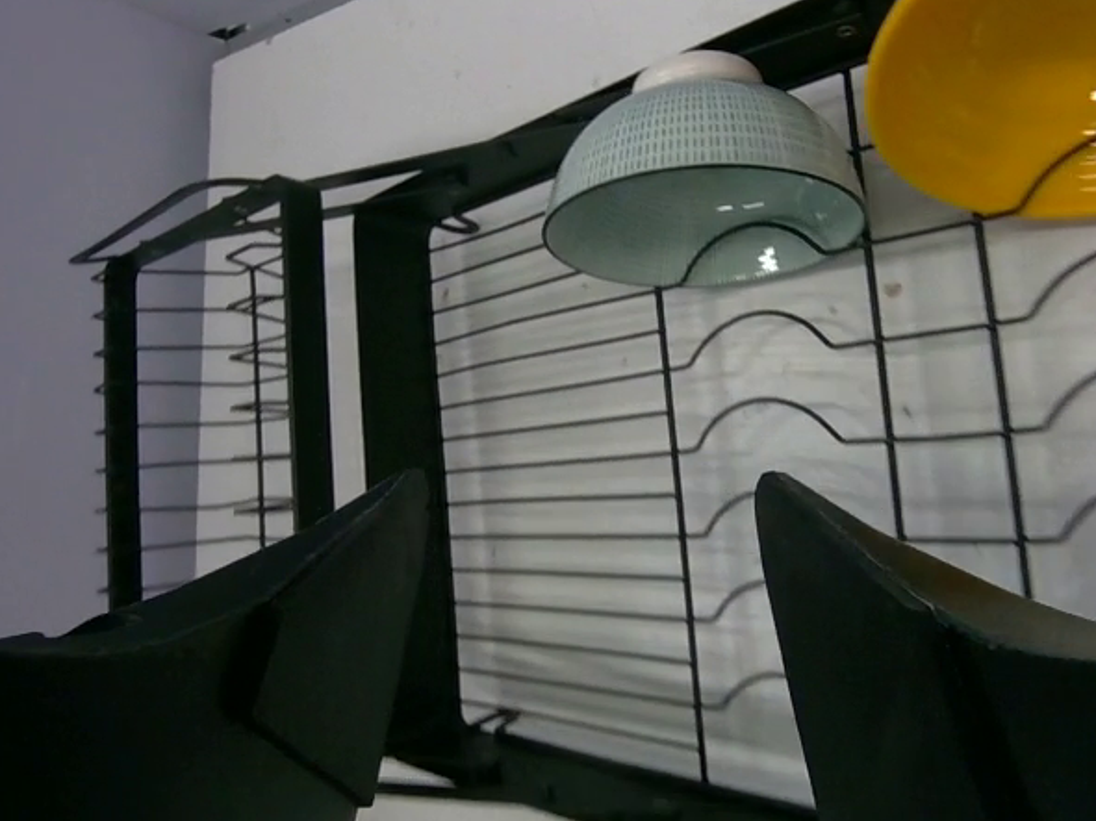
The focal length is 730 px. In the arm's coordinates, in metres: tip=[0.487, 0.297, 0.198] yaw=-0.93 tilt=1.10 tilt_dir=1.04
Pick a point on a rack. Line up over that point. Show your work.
Rack: at (592, 419)
Spot straight below the gripper: (862, 479)
Offset right in the picture ≈ -0.130 m
Offset up in the picture ≈ 0.028 m
Picture right, in the arm's axes = (cos(yaw), sin(yaw)) = (cos(-0.93), sin(-0.93)) = (0.598, -0.802)
Picture up, in the arm's axes = (-sin(yaw), cos(yaw)) = (0.802, 0.598)
Move = offset right × picture right + offset up × picture up = -0.130 × (0.598, -0.802) + 0.028 × (0.802, 0.598) = (-0.055, 0.121) m
Goal = tip + move = (0.487, 0.297) + (-0.055, 0.121) = (0.432, 0.418) m
Length of the move = √((-0.055)² + 0.121²) = 0.133 m
Lined up before the move (within 0.02 m)? 0.133 ≥ 0.02, so no
